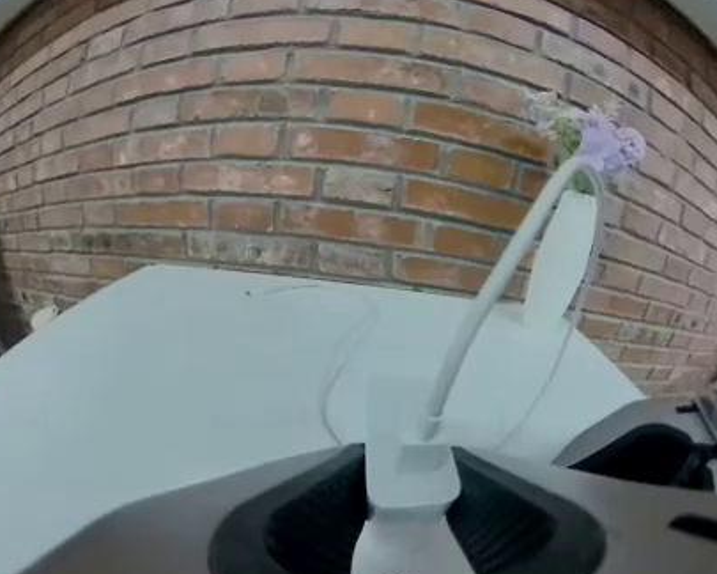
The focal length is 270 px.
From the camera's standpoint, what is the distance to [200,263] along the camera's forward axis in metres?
0.480

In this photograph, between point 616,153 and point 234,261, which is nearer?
point 616,153

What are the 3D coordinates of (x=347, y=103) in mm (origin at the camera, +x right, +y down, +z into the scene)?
(-23, -270, 363)

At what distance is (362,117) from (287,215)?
18.7 cm

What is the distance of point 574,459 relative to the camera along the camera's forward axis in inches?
3.88

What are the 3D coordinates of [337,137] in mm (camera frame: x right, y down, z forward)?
(-36, -224, 382)

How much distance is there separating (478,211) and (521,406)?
302mm

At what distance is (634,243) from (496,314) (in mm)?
351

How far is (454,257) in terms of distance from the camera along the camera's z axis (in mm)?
424

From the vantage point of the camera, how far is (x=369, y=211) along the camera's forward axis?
1.365ft

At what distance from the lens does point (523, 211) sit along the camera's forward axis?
382mm

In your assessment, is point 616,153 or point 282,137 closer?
point 616,153

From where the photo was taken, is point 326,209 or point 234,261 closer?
point 326,209

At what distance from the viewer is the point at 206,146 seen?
1.326 feet

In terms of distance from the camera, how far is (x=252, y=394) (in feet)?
0.711

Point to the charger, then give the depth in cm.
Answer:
(408,463), 8.7 cm

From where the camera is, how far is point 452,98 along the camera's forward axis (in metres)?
0.340

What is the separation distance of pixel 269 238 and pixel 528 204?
43.1cm
